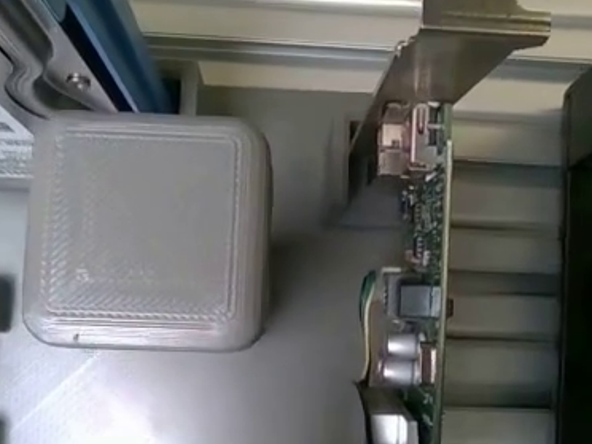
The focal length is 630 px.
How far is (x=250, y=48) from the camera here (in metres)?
0.236

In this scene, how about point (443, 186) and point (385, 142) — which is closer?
point (443, 186)

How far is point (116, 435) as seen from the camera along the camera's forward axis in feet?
0.662

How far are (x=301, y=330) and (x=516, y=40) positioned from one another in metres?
0.135

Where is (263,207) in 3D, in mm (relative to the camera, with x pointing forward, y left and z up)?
(76, 4, 2)

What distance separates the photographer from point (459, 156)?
227 millimetres

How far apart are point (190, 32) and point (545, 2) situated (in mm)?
133

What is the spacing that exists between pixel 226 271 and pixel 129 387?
0.149m

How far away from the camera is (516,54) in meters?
0.237

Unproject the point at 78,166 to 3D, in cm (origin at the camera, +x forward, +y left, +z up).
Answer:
(7.5, 2.5, 0.6)

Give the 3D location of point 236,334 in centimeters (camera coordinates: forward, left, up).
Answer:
(7.3, 0.7, -1.3)

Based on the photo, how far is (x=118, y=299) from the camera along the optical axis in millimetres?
72

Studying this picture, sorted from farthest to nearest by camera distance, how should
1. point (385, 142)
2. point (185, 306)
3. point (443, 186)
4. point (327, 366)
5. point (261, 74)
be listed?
point (261, 74), point (327, 366), point (385, 142), point (443, 186), point (185, 306)

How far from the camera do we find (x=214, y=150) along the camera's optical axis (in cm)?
7.5

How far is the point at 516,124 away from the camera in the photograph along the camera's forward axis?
0.752 ft

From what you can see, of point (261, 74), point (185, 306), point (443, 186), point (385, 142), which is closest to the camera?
point (185, 306)

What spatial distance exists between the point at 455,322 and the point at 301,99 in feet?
0.313

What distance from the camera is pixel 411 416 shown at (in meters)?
0.132

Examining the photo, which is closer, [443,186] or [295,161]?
[443,186]

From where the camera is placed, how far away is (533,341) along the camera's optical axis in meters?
0.214

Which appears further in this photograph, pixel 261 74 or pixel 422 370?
pixel 261 74

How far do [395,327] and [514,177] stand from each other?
111 mm

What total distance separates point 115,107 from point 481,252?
5.29 inches
